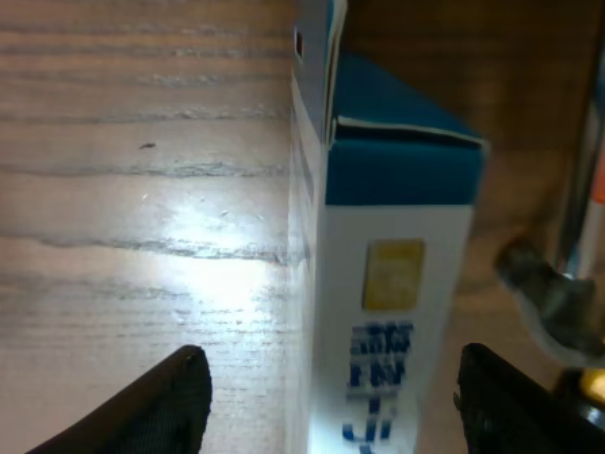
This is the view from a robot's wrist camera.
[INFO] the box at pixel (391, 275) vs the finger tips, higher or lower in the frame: higher
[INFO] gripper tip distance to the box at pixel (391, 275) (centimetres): 4
